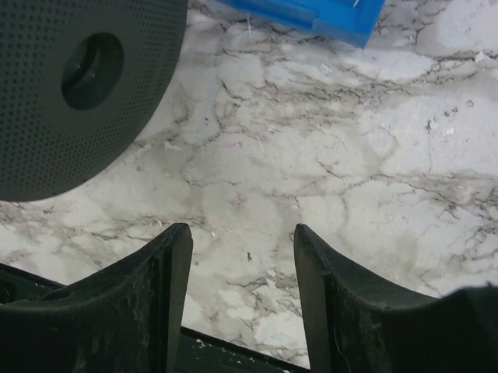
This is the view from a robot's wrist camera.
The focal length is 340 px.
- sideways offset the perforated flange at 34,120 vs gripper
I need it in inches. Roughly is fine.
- 5 in to the left.
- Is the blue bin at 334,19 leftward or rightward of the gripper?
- Right.
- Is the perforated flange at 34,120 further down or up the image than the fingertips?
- Up.
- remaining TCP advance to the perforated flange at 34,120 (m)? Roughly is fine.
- 0.07 m.
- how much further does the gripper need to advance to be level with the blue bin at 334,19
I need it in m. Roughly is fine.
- 0.16 m.
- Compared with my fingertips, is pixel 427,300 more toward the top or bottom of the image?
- Bottom.
